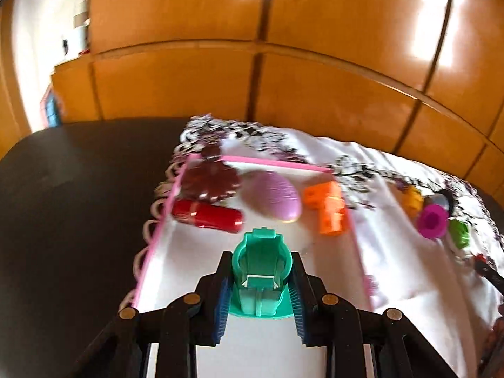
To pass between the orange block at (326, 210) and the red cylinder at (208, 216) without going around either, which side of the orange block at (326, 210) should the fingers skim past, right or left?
Left
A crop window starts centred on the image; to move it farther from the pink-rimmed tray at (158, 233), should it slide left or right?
Right
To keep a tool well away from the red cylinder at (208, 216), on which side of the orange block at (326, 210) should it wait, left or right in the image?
Right
